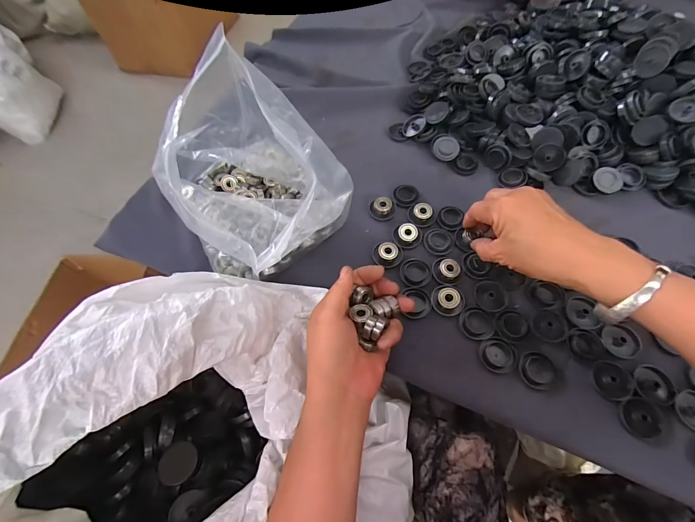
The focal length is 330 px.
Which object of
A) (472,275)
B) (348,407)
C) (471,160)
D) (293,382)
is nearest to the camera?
(348,407)

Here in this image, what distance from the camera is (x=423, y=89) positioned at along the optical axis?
0.485m

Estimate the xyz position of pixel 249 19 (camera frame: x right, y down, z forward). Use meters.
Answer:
(-0.500, -1.228, 1.696)

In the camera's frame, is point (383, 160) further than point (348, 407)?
Yes

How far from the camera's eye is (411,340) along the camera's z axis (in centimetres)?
34.2

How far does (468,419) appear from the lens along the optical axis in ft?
1.155

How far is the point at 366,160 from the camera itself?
0.451m

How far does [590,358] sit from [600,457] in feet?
0.269

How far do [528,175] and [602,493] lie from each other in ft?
1.282

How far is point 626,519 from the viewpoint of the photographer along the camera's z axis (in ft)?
1.154

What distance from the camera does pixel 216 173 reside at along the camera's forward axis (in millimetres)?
442

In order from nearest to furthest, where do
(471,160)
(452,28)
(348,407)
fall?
(348,407) < (471,160) < (452,28)

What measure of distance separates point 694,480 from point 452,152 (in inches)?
15.17

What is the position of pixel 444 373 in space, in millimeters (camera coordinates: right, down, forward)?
(96, 111, 330)

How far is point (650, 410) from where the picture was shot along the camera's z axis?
289 millimetres

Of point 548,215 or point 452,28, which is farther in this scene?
point 452,28

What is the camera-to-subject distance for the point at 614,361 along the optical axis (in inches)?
12.21

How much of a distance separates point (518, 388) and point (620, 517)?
0.210 metres

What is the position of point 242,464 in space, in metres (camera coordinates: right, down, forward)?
(-0.097, 0.186, 0.306)

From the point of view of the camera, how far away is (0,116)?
4.192ft

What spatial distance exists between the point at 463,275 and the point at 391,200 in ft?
0.415

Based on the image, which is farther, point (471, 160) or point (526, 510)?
point (526, 510)

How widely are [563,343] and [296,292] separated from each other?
27.0 cm
